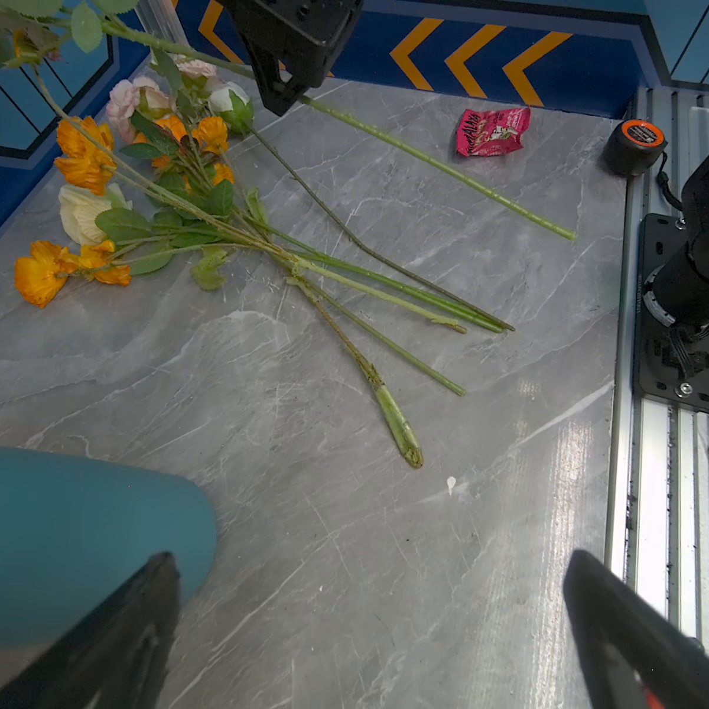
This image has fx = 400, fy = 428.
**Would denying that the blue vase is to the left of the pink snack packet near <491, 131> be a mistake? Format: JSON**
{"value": "yes"}

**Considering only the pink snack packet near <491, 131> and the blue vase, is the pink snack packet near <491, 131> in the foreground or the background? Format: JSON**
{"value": "the background"}

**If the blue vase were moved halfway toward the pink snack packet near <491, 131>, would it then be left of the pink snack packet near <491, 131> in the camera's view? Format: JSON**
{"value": "yes"}

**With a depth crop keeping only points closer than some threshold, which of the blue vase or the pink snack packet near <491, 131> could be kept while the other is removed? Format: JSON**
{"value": "the blue vase"}

